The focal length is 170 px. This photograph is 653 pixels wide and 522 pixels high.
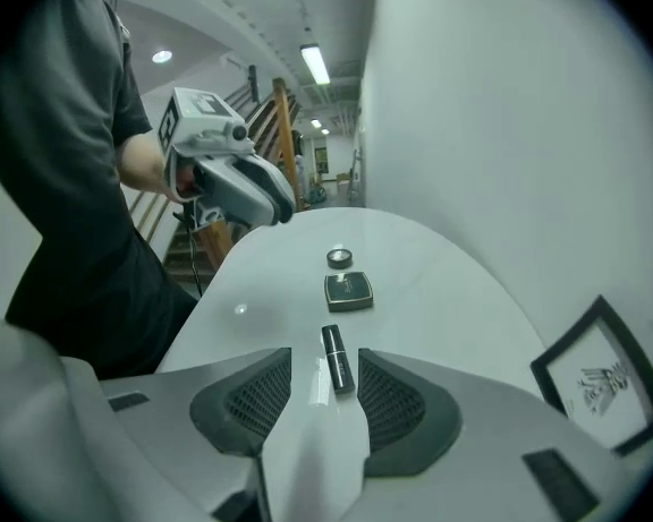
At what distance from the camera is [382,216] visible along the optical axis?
21.32 inches

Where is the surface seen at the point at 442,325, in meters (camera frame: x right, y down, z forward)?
(0.152, 0.083, 0.191)

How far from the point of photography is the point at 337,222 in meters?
0.532

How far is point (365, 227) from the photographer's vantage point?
0.482 meters

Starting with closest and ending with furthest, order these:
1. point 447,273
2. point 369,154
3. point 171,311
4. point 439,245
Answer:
point 171,311 → point 447,273 → point 439,245 → point 369,154

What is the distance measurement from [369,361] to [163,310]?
12.26 inches

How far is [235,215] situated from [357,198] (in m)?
3.980

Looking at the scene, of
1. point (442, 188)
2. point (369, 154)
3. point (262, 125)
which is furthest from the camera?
point (369, 154)

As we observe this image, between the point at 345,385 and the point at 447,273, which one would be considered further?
the point at 447,273

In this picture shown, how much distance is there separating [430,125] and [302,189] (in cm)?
314.2

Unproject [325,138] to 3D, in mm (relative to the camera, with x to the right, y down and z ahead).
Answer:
(12, -3332, 4103)

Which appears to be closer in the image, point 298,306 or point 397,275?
point 298,306

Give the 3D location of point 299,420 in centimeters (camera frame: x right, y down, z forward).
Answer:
(-2.3, 14.9, 12.2)

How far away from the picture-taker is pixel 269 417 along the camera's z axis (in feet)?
0.251

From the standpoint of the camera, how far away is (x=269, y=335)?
0.684ft

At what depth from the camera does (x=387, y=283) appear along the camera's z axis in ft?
0.896

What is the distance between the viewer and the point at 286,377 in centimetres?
9.8

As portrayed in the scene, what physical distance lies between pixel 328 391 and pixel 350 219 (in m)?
0.491

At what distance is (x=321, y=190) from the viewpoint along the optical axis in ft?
12.970

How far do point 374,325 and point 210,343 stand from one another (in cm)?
22.9

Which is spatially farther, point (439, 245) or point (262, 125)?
point (262, 125)

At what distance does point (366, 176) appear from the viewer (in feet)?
7.837

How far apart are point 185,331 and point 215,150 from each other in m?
0.267
